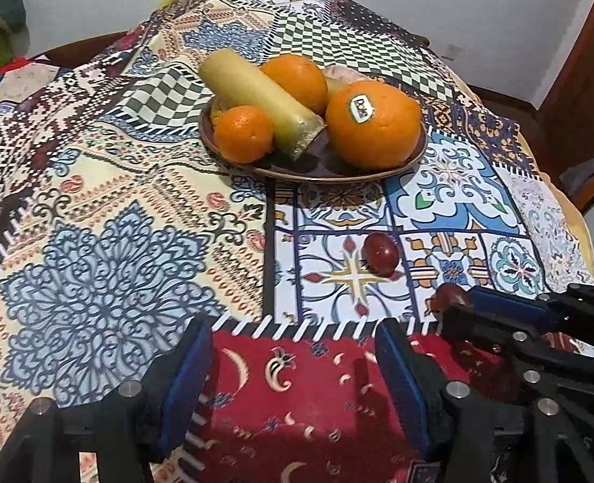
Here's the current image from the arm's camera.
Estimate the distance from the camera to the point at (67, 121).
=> 9.0in
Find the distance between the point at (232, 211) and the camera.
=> 8.0in
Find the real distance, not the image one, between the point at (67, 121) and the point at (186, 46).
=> 8.2in
